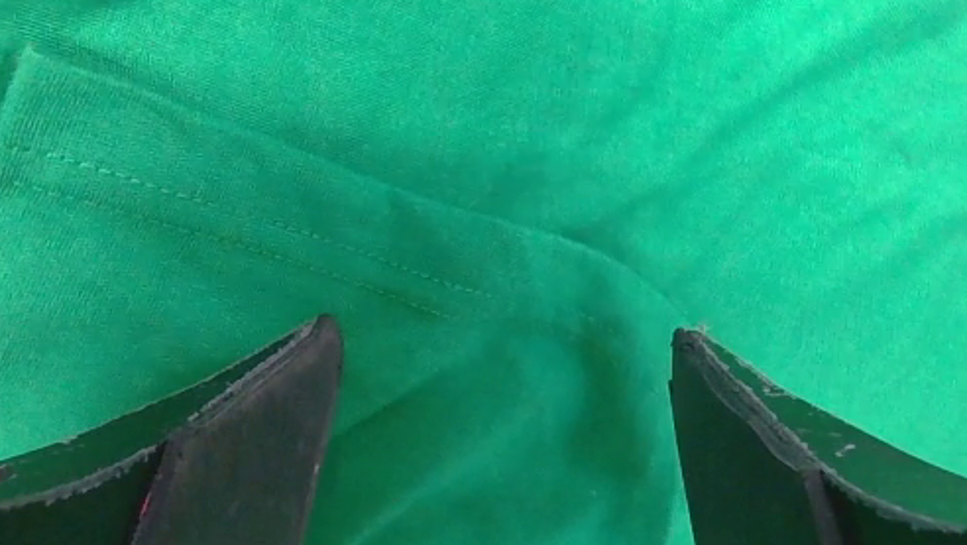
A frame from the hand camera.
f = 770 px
side offset the stitched hem at pixel 223,209: left 47 millimeters
axial distance tip to the stitched hem at pixel 223,209: 8 millimeters
